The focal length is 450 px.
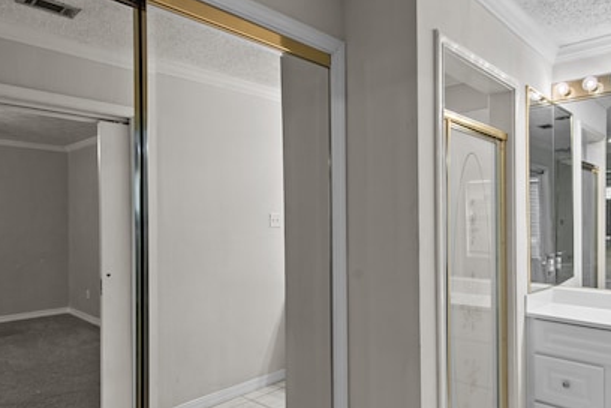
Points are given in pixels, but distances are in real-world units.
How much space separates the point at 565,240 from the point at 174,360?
2.42 meters

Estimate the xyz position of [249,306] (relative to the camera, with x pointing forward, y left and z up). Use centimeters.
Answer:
(177, 21, -40)

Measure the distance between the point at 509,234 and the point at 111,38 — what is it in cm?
211

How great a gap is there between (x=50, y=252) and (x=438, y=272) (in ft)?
4.45

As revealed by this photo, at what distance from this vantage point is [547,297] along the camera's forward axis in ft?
8.94

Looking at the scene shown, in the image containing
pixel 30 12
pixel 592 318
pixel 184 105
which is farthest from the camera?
pixel 592 318

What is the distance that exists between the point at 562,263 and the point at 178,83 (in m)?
2.49

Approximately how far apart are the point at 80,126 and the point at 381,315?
4.18 ft

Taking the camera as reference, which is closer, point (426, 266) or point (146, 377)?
point (146, 377)

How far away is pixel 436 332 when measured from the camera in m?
1.78

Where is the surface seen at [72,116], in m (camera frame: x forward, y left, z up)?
(1.43, 0.70, 0.26)

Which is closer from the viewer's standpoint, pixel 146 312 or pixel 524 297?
pixel 146 312

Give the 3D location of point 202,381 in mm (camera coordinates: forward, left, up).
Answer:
(1602, 354, -623)

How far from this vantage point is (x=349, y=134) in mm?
1955

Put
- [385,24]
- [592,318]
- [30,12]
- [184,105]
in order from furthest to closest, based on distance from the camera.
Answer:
[592,318], [385,24], [184,105], [30,12]

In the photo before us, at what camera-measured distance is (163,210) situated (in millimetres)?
1489

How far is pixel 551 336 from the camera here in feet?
7.83

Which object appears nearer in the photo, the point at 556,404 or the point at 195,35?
the point at 195,35

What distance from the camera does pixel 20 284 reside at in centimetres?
136

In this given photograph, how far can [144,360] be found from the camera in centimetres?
145

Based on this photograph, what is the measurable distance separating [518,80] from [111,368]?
2.40 m

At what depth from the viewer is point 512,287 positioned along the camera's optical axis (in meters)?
2.40

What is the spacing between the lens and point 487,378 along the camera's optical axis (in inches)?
91.0
